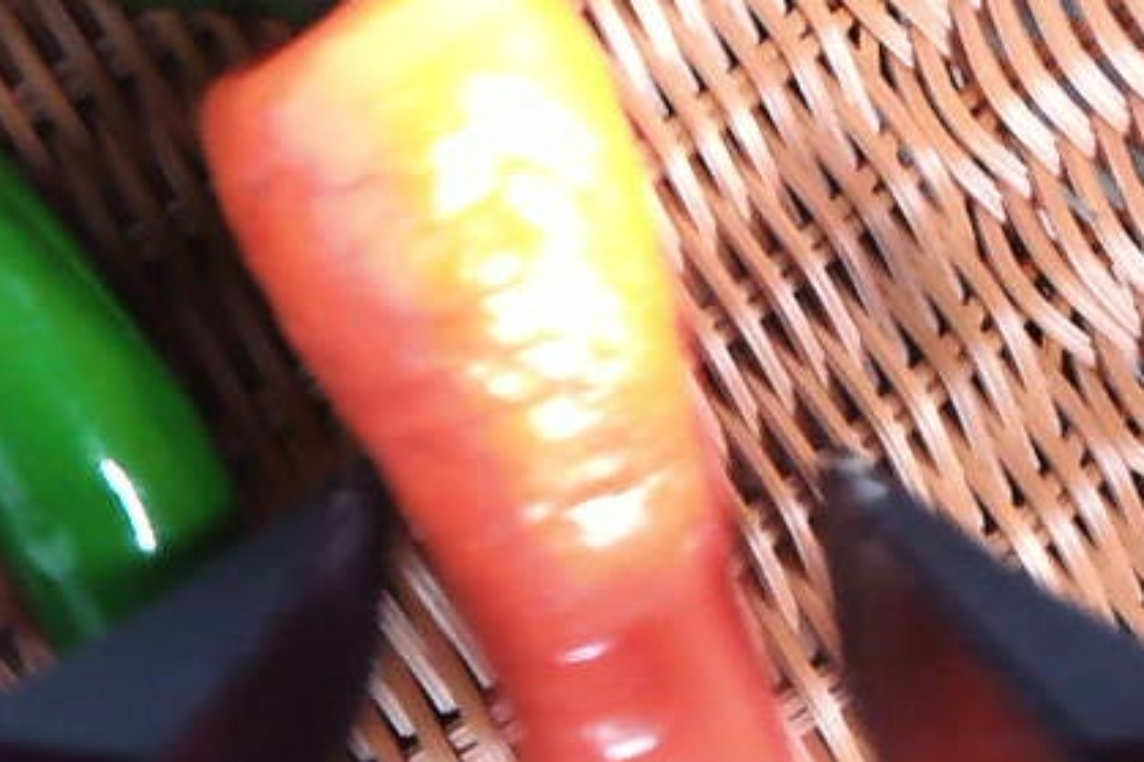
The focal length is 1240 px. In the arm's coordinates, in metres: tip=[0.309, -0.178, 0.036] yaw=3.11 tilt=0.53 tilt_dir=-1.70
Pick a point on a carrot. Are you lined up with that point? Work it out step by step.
Carrot: at (520, 378)
Spot straight below the gripper: (607, 492)
Error right in the picture ~ -0.008 m
Error up in the picture ~ 0.011 m
Picture right, in the arm's axes = (cos(yaw), sin(yaw)) = (cos(3.11), sin(3.11)) = (-1.000, 0.032)
Picture up, in the arm's axes = (-sin(yaw), cos(yaw)) = (-0.032, -1.000)
Move = error right * picture right + error up * picture up = -0.008 * (-1.000, 0.032) + 0.011 * (-0.032, -1.000) = (0.008, -0.011) m
Goal = tip + move = (0.309, -0.178) + (0.008, -0.011) = (0.317, -0.189) m
Distance to move = sqrt(0.008**2 + (-0.011)**2) = 0.014 m
Lined up (within 0.02 m)? 0.014 < 0.02, so yes
